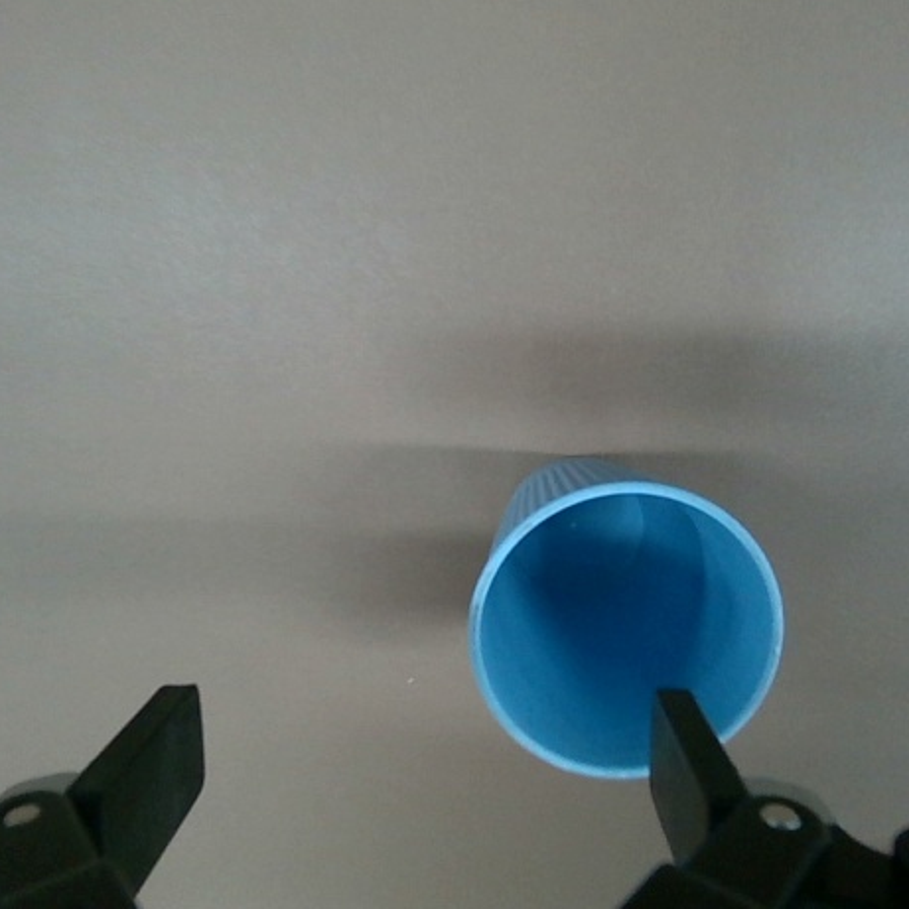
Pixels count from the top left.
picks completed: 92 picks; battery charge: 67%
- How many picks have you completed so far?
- 92 picks
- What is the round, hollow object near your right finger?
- It is a cup.
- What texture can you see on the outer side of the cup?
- Ridged, with vertical lines
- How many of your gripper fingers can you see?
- I can see two gripper fingers.
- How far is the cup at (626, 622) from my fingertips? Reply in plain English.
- Straight-line range from the fingertips to the cup at (626, 622): 12.5 cm.
